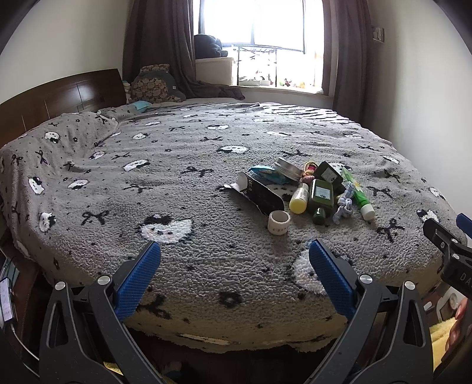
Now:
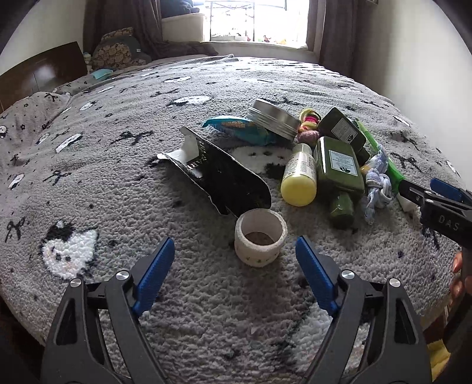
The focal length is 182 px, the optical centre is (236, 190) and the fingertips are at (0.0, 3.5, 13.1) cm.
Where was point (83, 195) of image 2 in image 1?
[174, 202]
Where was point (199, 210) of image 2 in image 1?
[251, 212]
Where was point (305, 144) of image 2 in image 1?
[304, 183]
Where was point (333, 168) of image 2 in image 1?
[316, 195]
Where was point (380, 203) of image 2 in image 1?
[344, 213]
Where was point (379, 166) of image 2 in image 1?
[346, 194]
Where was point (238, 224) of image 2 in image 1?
[270, 215]
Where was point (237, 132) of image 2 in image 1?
[267, 176]
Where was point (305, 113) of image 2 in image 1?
[308, 164]
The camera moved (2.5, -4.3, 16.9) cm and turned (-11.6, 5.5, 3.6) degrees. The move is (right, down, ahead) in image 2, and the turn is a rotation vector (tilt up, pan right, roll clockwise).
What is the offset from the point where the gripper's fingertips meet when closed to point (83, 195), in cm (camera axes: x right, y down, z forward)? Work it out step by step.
In image 1: (174, 202)
Lens distortion: too large to triangulate
Depth by eye ≈ 15.8 cm
Right of the camera ≈ -17.9 cm
Down from the camera ≈ 0.6 cm
From the fingertips = (right, down, depth) - fingertips = (-17.9, 0.6, 15.8) - (0.0, 3.5, 13.1) = (-17.9, -2.9, 2.7) cm
Is that point where the fingertips would close? no
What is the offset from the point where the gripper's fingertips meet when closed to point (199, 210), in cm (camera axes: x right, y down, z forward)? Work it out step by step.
In image 1: (251, 212)
Lens distortion: small
Without the rotation = (251, 212) rotated by (11.6, -5.5, -3.6) degrees = (234, 175)
Shift in x = 234 - 199 = 35 px
Pixels from centre = 234 - 236 = -2 px
Depth = (focal length · move right - pixels from centre · move ahead) / shift = (182 · 2.5 - (-2) · 16.9) / 35 = (455 - (-33.8)) / 35 = 488.8 / 35 = 14.0 cm
Right of the camera = (x - centre x) · depth / focal length = (199 - 236) · 14.0 / 182 = -2.8 cm
Down from the camera = (y - centre y) · depth / focal length = (210 - 190) · 14.0 / 182 = 1.5 cm
From the fingertips = (right, down, depth) - fingertips = (-2.8, 1.5, 14.0) - (0.0, 3.5, 13.1) = (-2.8, -2.0, 0.9) cm
Is that point where the fingertips would close? maybe
